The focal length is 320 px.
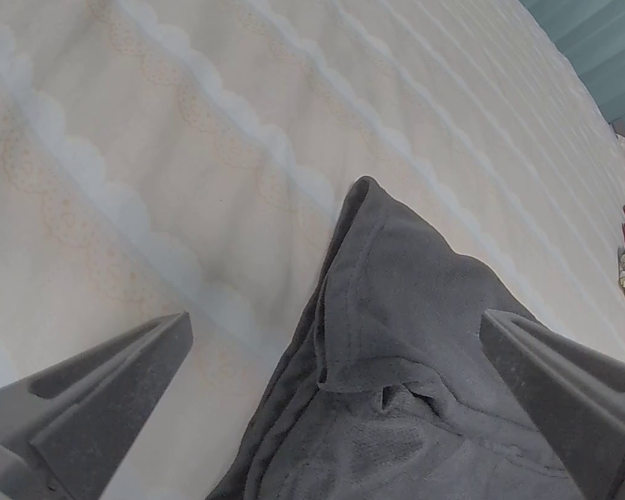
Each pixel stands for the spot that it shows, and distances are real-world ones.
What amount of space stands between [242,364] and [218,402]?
0.70 inches

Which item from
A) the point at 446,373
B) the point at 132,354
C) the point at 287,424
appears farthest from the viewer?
the point at 446,373

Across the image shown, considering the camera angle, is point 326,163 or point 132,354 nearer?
point 132,354

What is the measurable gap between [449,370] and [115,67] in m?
0.230

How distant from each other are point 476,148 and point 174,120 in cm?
25.6

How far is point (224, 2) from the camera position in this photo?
0.523 ft

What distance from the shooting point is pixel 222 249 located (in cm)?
13.7

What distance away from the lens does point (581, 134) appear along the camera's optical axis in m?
0.526

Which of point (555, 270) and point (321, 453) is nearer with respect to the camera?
point (321, 453)

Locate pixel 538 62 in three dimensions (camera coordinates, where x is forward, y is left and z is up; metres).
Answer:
(0.519, -0.516, 0.393)

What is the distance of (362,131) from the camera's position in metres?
0.193

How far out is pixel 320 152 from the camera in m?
0.173

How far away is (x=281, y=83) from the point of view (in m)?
0.169

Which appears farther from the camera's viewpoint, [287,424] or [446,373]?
[446,373]

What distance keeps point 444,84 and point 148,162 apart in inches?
10.68

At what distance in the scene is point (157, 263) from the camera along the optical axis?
0.401ft

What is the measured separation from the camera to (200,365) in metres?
0.123

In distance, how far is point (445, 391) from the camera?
0.504 feet

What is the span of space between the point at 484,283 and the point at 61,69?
26.4 cm

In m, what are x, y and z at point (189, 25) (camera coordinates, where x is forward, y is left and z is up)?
(0.146, 0.075, 0.124)

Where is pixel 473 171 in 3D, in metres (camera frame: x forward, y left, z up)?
(0.248, -0.140, 0.062)

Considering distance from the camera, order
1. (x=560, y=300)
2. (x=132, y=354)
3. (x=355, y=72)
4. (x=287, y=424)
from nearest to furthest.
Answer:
(x=132, y=354) < (x=287, y=424) < (x=355, y=72) < (x=560, y=300)

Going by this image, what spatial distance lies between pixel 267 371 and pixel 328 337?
0.029 meters
